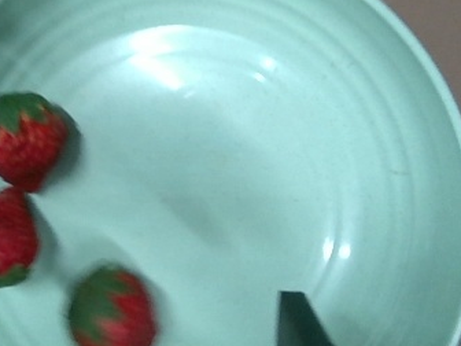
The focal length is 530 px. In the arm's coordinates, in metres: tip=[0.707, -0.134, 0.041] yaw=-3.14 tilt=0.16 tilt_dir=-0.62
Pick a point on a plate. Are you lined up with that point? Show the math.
Plate: pixel (266, 143)
Going straight down, the gripper lands at: (139, 298)
Error right in the picture ≈ 0.046 m
Error up in the picture ≈ 0.053 m
Picture right, in the arm's axes = (cos(yaw), sin(yaw)) = (cos(-3.14), sin(-3.14)) = (-1.000, -0.002)
Picture up, in the arm's axes = (-sin(yaw), cos(yaw)) = (0.002, -1.000)
Move = error right × picture right + error up × picture up = 0.046 × (-1.000, -0.002) + 0.053 × (0.002, -1.000) = (-0.046, -0.053) m
New position = tip + move = (0.707, -0.134) + (-0.046, -0.053) = (0.661, -0.187) m
Length of the move = √((-0.046)² + (-0.053)²) = 0.070 m
Lined up (within 0.02 m)? 0.070 ≥ 0.02, so no
